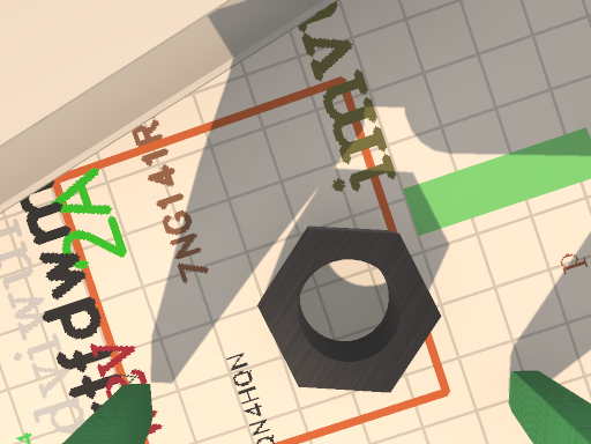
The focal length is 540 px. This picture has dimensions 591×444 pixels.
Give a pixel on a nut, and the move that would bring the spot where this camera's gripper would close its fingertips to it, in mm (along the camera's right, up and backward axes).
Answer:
(369,352), offset (7, 11, 8)

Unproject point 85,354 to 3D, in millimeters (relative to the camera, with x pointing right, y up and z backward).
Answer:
(-50, -31, -128)

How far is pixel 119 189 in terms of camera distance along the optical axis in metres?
0.13

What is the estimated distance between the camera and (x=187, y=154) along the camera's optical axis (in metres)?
0.13

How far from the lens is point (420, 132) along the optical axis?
0.12 metres

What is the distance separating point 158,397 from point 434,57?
0.10 metres

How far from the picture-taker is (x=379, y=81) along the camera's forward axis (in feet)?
0.41

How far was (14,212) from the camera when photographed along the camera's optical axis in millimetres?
128

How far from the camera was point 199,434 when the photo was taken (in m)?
0.13

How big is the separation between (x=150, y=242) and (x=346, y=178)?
0.05 metres

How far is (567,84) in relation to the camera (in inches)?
4.84

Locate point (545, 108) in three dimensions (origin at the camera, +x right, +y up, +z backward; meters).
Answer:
(0.057, 0.026, -0.123)

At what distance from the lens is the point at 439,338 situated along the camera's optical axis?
125 mm

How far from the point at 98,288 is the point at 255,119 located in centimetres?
5.4
